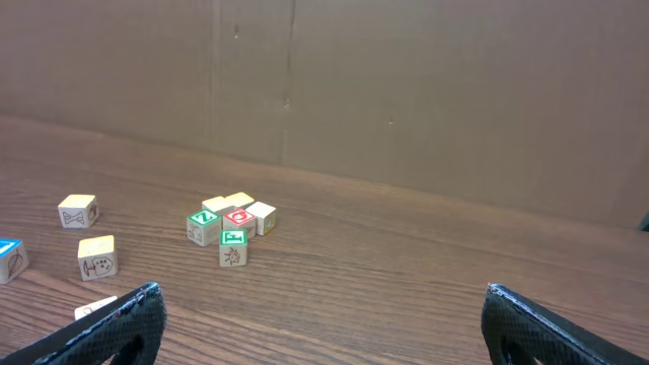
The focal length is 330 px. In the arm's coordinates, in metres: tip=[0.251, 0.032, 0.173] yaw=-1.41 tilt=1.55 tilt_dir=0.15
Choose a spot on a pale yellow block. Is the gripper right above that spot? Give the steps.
Pale yellow block: at (239, 199)
Spot straight below the gripper: below the picture
Error right in the picture ≈ -0.097 m
Error up in the picture ≈ 0.335 m
Picture right, in the arm's axes = (cos(yaw), sin(yaw)) = (cos(-1.41), sin(-1.41)) = (0.160, -0.987)
Picture up, in the arm's axes = (-sin(yaw), cos(yaw)) = (0.987, 0.160)
Move = error right × picture right + error up × picture up = -0.097 × (0.160, -0.987) + 0.335 × (0.987, 0.160) = (0.315, 0.149) m
New position = tip + move = (0.251, 0.032) + (0.315, 0.149) = (0.566, 0.181) m
Distance to move = √(0.315² + 0.149²) = 0.348 m
Lined up (within 0.02 m)? 0.348 ≥ 0.02, so no
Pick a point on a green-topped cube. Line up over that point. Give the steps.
Green-topped cube: at (233, 244)
Spot straight below the gripper: below the picture
Error right in the picture ≈ -0.080 m
Error up in the picture ≈ 0.231 m
Picture right, in the arm's axes = (cos(yaw), sin(yaw)) = (cos(-1.41), sin(-1.41)) = (0.160, -0.987)
Picture up, in the arm's axes = (-sin(yaw), cos(yaw)) = (0.987, 0.160)
Move = error right × picture right + error up × picture up = -0.080 × (0.160, -0.987) + 0.231 × (0.987, 0.160) = (0.215, 0.116) m
New position = tip + move = (0.251, 0.032) + (0.215, 0.116) = (0.466, 0.148) m
Distance to move = √(0.215² + 0.116²) = 0.244 m
Already lined up (within 0.02 m)? 0.244 ≥ 0.02, so no
